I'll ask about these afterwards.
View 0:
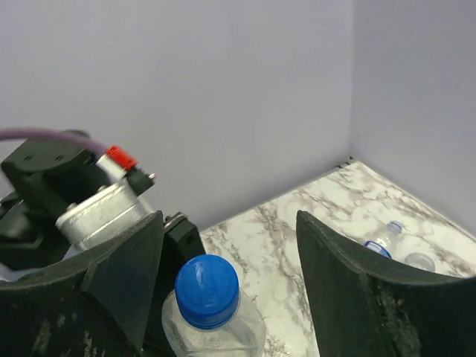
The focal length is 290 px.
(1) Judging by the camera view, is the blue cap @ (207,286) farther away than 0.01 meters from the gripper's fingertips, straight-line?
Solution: yes
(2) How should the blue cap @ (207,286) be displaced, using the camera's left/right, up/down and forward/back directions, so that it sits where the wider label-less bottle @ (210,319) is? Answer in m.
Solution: right by 0.002 meters, down by 0.014 meters, back by 0.004 meters
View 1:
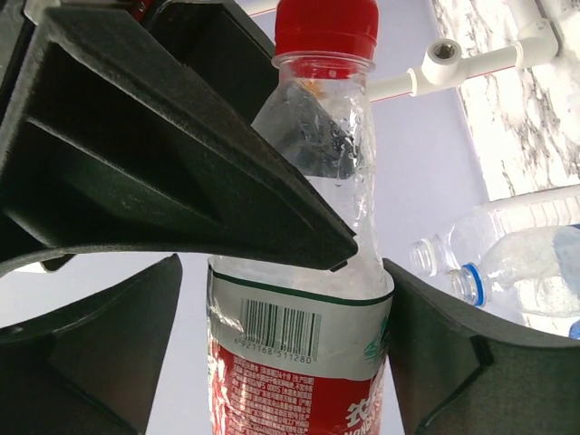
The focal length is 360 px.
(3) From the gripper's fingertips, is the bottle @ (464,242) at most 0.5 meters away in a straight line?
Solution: yes
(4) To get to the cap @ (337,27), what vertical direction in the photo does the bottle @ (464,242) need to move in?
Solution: up
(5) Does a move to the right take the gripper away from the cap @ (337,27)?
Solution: no
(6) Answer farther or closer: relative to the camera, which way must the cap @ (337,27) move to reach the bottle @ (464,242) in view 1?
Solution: farther
